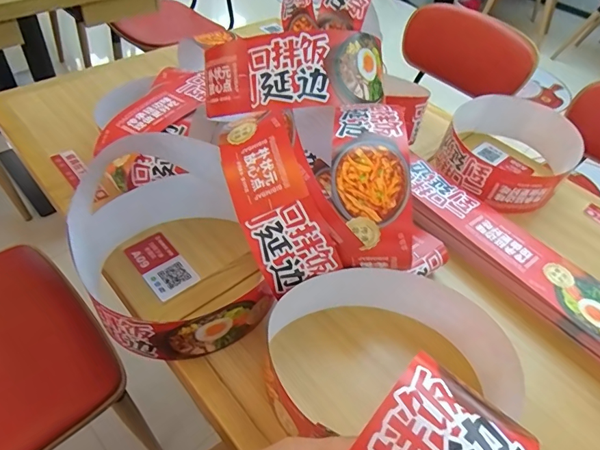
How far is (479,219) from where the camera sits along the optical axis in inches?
23.90

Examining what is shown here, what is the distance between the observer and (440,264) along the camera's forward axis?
1.796 feet

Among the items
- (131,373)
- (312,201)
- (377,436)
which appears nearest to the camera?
(377,436)

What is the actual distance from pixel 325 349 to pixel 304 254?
5.16 inches

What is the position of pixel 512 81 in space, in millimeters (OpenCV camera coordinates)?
(543, -369, 1112)

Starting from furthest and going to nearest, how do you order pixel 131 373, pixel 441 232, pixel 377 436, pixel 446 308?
pixel 131 373, pixel 441 232, pixel 446 308, pixel 377 436

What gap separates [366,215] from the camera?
430mm

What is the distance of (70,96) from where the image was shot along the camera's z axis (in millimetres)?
778

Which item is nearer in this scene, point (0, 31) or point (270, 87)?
point (270, 87)

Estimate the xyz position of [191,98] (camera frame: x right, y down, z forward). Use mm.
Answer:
(-156, -180, 598)

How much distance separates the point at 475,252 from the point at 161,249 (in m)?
0.413

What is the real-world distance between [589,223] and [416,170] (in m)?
0.291

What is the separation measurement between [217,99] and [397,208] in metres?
0.248

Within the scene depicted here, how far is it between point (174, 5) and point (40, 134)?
1315 millimetres

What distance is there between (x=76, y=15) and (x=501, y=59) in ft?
3.835

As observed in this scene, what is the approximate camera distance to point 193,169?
521 millimetres

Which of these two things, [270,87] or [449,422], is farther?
[270,87]

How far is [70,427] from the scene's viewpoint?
25.92 inches

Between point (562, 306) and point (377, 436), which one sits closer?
point (377, 436)

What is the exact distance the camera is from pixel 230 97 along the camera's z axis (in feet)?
1.599

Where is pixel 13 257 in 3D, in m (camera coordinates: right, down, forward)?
(-0.577, 0.065, 0.825)

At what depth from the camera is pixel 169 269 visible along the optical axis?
0.522 metres

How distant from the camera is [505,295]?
553 mm
